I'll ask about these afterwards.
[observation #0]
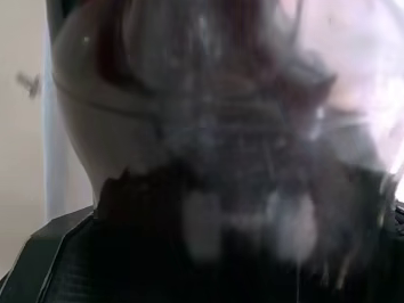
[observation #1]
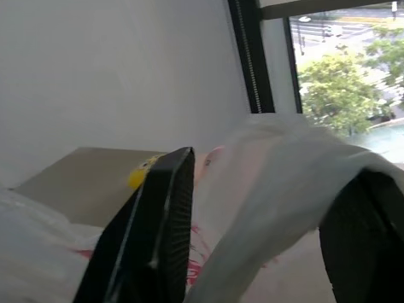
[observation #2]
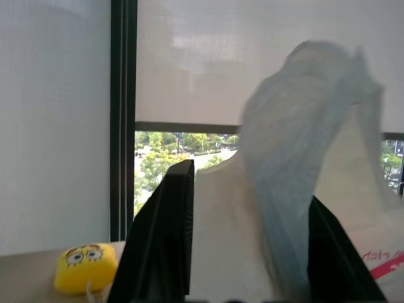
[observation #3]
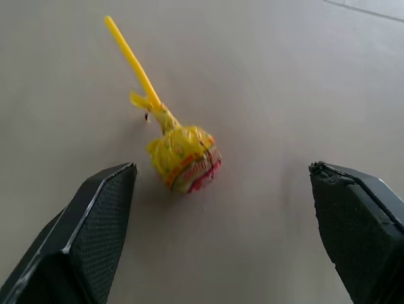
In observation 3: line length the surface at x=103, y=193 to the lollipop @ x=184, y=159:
1.2 in
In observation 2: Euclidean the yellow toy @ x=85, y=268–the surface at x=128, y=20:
27.4 in
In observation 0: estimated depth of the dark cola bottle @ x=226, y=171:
2.5 in
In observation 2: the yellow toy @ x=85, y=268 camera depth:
12.8 in
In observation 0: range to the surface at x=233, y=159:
2.5 in
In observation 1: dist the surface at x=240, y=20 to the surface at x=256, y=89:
7.4 in
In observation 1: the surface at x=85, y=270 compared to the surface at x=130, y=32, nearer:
The surface at x=85, y=270
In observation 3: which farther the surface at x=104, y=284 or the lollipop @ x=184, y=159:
The lollipop @ x=184, y=159
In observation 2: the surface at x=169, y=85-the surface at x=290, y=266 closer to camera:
The surface at x=290, y=266
